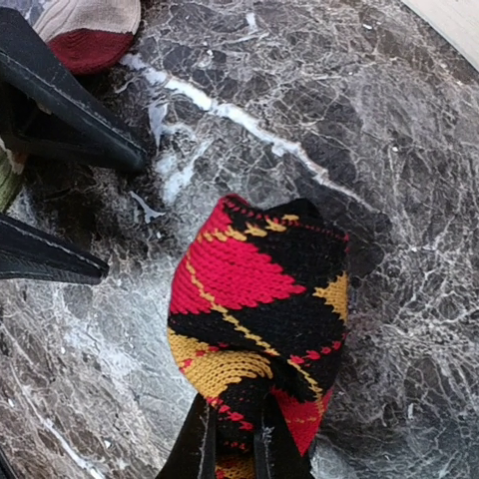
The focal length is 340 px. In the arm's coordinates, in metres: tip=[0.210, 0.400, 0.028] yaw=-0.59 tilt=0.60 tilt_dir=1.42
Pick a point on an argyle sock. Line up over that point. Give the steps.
Argyle sock: pixel (258, 309)
Spot straight below the gripper: (234, 412)
Gap right in the image ~ 0.012 m
Gap up in the image ~ 0.034 m
Image right, in the arm's axes = (cos(yaw), sin(yaw)) = (cos(-0.59), sin(-0.59)) = (0.831, -0.556)
Image up, in the arm's axes = (-sin(yaw), cos(yaw)) = (0.556, 0.831)
Move = gap right * image right + gap up * image up = 0.012 * (0.831, -0.556) + 0.034 * (0.556, 0.831) = (0.029, 0.022) m
Target = tip + move = (0.210, 0.400) + (0.029, 0.022) = (0.239, 0.422) m
Distance to move = sqrt(0.029**2 + 0.022**2) = 0.036 m
Lined up to begin with (within 0.02 m)? 0.036 >= 0.02, so no
